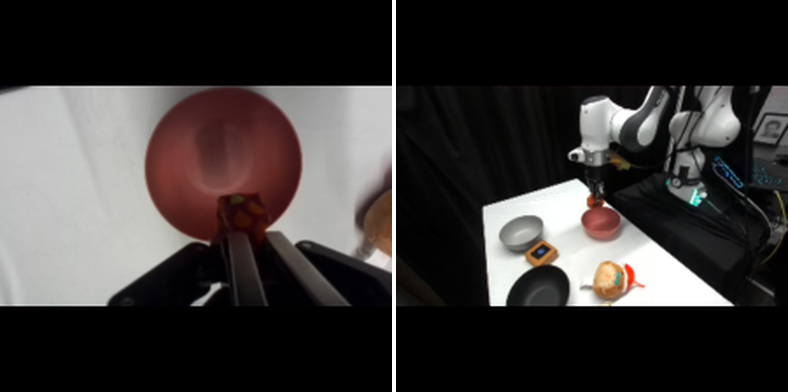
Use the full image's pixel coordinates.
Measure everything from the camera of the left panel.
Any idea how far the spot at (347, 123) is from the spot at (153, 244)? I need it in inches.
12.4

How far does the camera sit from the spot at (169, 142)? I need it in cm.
25.8

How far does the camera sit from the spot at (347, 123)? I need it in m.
0.270

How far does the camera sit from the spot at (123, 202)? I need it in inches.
12.2

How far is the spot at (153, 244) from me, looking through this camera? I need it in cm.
32.9

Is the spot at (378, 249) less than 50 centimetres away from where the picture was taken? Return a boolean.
true

